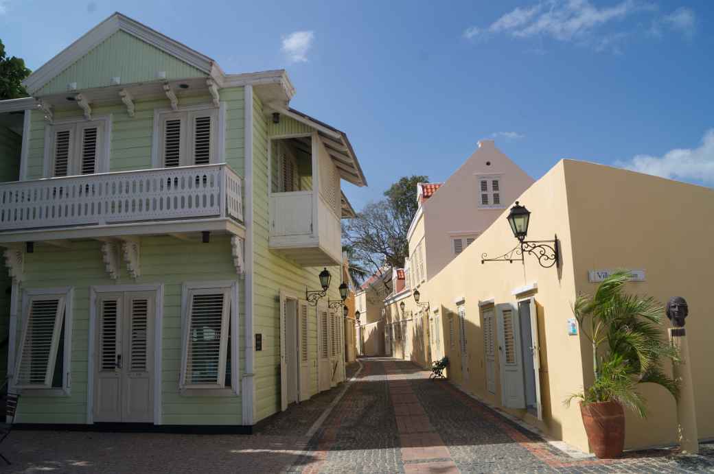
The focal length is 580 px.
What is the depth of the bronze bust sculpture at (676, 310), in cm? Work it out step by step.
Opposite edges: (676, 296), (676, 327)
Real size ≈ 37.0 cm
Size in pixels = 327 − 296 = 31 px
Distance = focal length × real size / size in pixels = 580 × 37.0 / 31 = 692.3 cm
